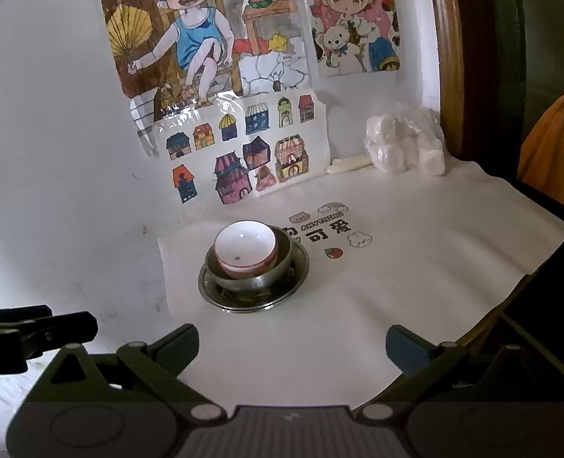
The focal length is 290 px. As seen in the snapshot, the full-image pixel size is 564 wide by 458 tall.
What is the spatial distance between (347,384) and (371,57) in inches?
27.20

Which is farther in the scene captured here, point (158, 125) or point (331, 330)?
point (158, 125)

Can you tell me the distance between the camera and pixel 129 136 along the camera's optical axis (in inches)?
19.04

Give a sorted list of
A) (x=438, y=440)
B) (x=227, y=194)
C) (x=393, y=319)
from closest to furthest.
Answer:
(x=438, y=440) < (x=393, y=319) < (x=227, y=194)

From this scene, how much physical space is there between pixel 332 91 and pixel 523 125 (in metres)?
0.608

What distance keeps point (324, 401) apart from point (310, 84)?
593 mm

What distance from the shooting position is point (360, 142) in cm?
70.9

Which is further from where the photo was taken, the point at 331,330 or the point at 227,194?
the point at 227,194

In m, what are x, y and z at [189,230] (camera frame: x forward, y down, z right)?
(0.598, 0.001, -0.196)

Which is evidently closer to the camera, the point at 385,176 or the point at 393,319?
the point at 393,319

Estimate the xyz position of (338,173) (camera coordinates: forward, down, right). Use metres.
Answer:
(0.695, -0.136, 0.137)

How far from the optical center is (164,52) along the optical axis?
43.3 centimetres

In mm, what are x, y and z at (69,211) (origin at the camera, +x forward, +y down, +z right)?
(485, -46, -439)

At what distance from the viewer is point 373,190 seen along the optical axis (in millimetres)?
608

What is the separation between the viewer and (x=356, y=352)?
1.017 feet

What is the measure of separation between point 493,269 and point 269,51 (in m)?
0.570

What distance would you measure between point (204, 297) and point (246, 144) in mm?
343

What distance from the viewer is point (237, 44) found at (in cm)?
48.5

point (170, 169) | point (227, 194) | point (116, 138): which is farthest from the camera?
point (227, 194)

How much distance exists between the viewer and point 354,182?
2.130 ft

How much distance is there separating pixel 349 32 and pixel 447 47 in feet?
0.859

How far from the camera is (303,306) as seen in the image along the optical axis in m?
0.382

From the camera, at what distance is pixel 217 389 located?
0.298 meters
